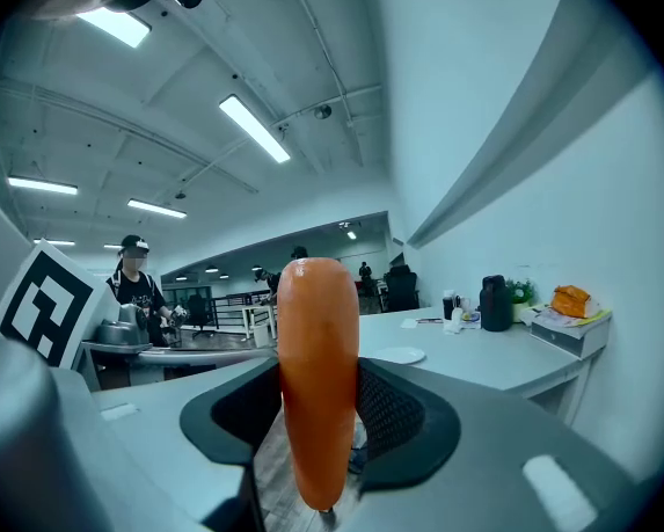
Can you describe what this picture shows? A gripper holds an orange, carrot-shaped object in a bright white room with tables, a person in a cap and a black-and-white marker on the left.
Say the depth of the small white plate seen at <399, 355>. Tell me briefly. Around 0.56 m.
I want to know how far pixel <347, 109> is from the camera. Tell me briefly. About 1.68 m from the camera.
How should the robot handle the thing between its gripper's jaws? Keep a steady, gentle grip so that it doesn't slip or get crushed.
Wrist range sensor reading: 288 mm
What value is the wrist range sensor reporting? 288 mm
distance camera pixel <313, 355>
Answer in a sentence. It's roughly 0.08 m from the lens.
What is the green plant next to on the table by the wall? A black jug-like container
